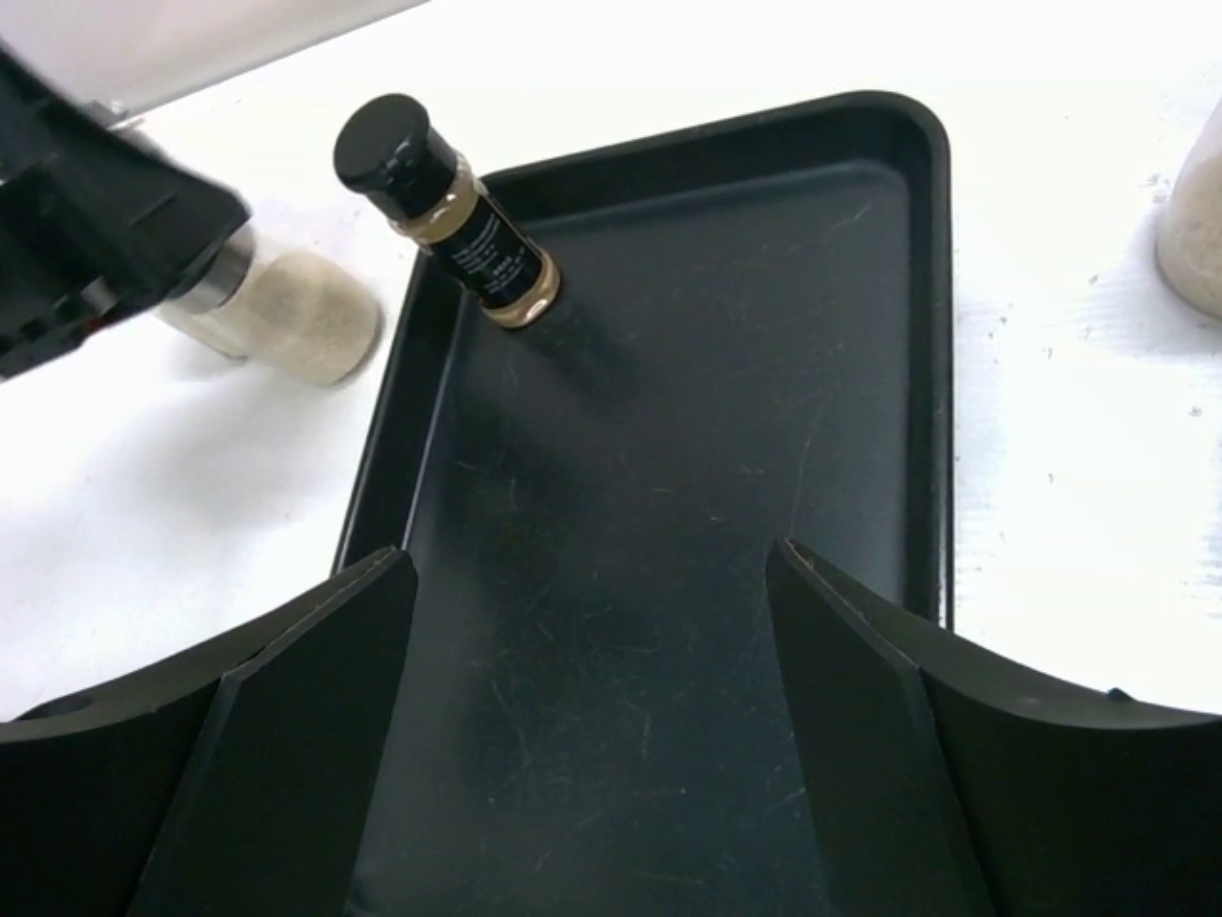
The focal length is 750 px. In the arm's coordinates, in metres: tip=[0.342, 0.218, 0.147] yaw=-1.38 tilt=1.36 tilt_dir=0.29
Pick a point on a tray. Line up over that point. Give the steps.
Tray: pixel (587, 476)
Going straight down, the gripper lands at: (764, 672)
Error right in the image ≈ -0.064 m
Error up in the image ≈ 0.085 m
Image right, in the arm's axes = (cos(yaw), sin(yaw)) = (cos(-1.38), sin(-1.38)) = (0.190, -0.982)
Image up, in the arm's axes = (-sin(yaw), cos(yaw)) = (0.982, 0.190)
Move = error right × image right + error up × image up = -0.064 × (0.190, -0.982) + 0.085 × (0.982, 0.190) = (0.071, 0.079) m
Target = tip + move = (0.342, 0.218) + (0.071, 0.079) = (0.413, 0.297) m
Length of the move = √(0.071² + 0.079²) = 0.106 m
Lined up before the move (within 0.02 m)? 0.106 ≥ 0.02, so no
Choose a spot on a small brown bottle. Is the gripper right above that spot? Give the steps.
Small brown bottle: pixel (392, 157)
Going straight down, the gripper lands at: (764, 672)
Error right in the image ≈ -0.085 m
Error up in the image ≈ 0.168 m
Image right, in the arm's axes = (cos(yaw), sin(yaw)) = (cos(-1.38), sin(-1.38)) = (0.190, -0.982)
Image up, in the arm's axes = (-sin(yaw), cos(yaw)) = (0.982, 0.190)
Move = error right × image right + error up × image up = -0.085 × (0.190, -0.982) + 0.168 × (0.982, 0.190) = (0.149, 0.115) m
Target = tip + move = (0.342, 0.218) + (0.149, 0.115) = (0.491, 0.333) m
Length of the move = √(0.149² + 0.115²) = 0.188 m
Lined up (within 0.02 m)? 0.188 ≥ 0.02, so no
